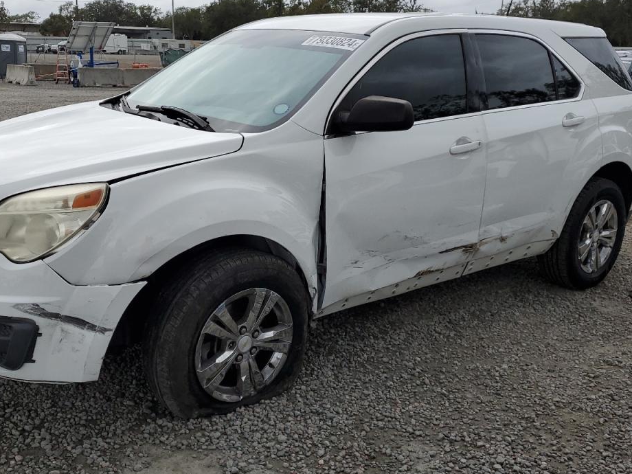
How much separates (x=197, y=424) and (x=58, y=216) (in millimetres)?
1128

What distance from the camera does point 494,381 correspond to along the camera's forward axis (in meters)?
3.70

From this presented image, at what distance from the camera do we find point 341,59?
3.44 m

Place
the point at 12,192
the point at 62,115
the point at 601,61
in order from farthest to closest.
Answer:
1. the point at 601,61
2. the point at 62,115
3. the point at 12,192

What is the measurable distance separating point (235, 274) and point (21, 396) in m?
1.25

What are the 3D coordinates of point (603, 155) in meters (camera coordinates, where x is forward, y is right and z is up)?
(4.72, 1.92, 0.55)

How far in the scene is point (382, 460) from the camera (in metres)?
2.95

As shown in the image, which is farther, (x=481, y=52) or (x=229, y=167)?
(x=481, y=52)

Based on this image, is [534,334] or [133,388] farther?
[534,334]

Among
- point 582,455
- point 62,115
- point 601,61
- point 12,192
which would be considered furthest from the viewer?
point 601,61

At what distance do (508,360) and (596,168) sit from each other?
5.15 feet

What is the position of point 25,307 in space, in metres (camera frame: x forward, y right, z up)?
(2.55, -1.10, -0.27)

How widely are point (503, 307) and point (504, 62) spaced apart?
5.30 feet

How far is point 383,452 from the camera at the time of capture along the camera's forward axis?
301 centimetres

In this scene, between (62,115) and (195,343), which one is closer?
(195,343)

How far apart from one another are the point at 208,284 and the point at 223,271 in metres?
0.09

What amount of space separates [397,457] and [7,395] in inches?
72.0

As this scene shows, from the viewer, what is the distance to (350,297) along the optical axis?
3524mm

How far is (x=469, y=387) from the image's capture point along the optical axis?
362 cm

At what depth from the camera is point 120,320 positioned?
286cm

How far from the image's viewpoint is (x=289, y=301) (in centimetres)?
317

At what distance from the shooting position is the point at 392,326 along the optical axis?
14.0ft

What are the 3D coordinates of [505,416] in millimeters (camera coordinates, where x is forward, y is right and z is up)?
(3356, 900, -856)
